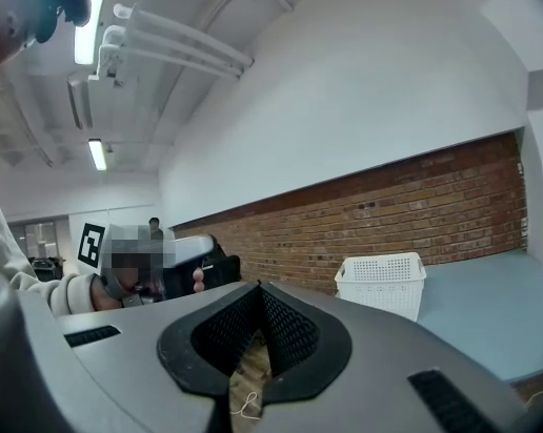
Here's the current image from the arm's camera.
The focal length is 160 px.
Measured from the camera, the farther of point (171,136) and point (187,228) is point (187,228).
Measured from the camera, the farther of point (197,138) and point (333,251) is point (197,138).
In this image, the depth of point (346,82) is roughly 0.776 m.
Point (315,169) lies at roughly 1.045 m from the camera.
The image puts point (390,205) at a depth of 0.896 m.
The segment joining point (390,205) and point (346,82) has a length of 0.837 m.
